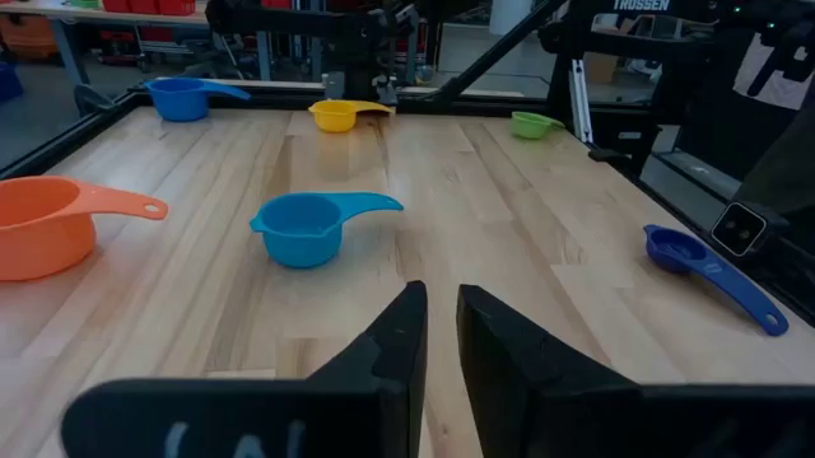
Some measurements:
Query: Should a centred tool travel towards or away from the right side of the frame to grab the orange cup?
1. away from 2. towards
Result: 1.
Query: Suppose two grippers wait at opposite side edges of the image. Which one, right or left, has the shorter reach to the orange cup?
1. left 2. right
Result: 1.
